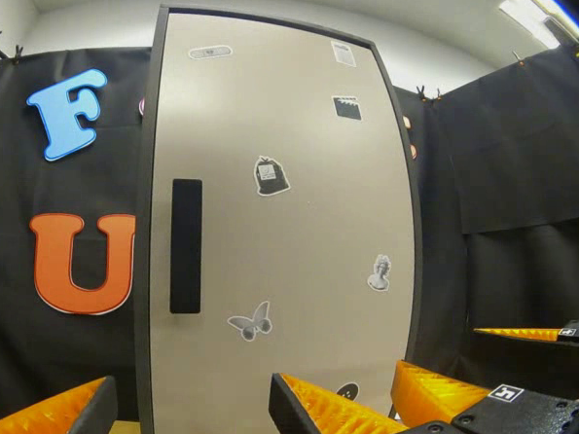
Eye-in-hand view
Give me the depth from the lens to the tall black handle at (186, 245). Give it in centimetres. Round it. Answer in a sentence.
As far as I can tell, the tall black handle at (186, 245) is 30 centimeters from the camera.
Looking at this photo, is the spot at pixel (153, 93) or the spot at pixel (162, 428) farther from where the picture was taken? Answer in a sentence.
Checking the spot at pixel (153, 93) against the spot at pixel (162, 428), the farther from the camera turns out to be the spot at pixel (153, 93).
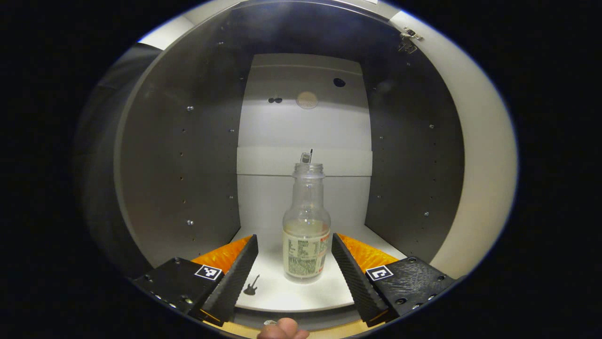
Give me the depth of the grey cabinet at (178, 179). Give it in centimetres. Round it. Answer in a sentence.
As far as I can tell, the grey cabinet at (178, 179) is 13 centimeters from the camera.
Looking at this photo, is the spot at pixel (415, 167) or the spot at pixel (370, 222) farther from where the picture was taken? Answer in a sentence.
Checking the spot at pixel (415, 167) against the spot at pixel (370, 222), the farther from the camera turns out to be the spot at pixel (370, 222).
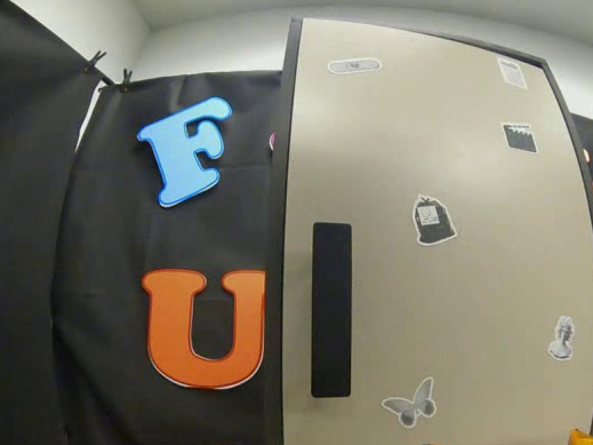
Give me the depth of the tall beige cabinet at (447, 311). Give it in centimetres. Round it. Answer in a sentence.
As far as I can tell, the tall beige cabinet at (447, 311) is 30 centimeters from the camera.
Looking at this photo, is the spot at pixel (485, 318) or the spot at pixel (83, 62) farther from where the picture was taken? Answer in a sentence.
Checking the spot at pixel (485, 318) against the spot at pixel (83, 62), the farther from the camera turns out to be the spot at pixel (83, 62).
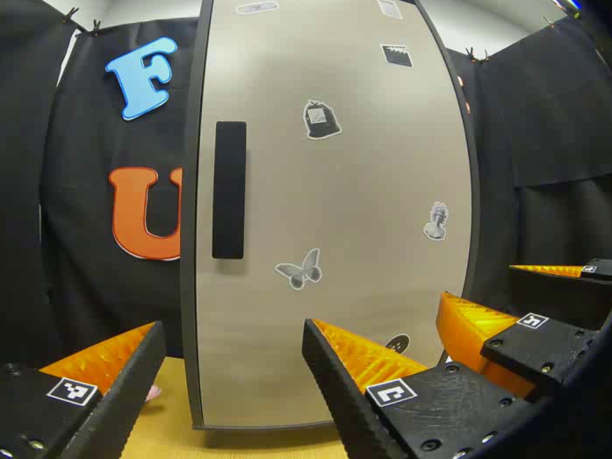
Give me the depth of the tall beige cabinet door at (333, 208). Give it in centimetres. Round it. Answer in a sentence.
As far as I can tell, the tall beige cabinet door at (333, 208) is 30 centimeters from the camera.
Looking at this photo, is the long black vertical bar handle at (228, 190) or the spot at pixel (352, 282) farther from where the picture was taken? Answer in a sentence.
Checking the long black vertical bar handle at (228, 190) against the spot at pixel (352, 282), the farther from the camera turns out to be the spot at pixel (352, 282).
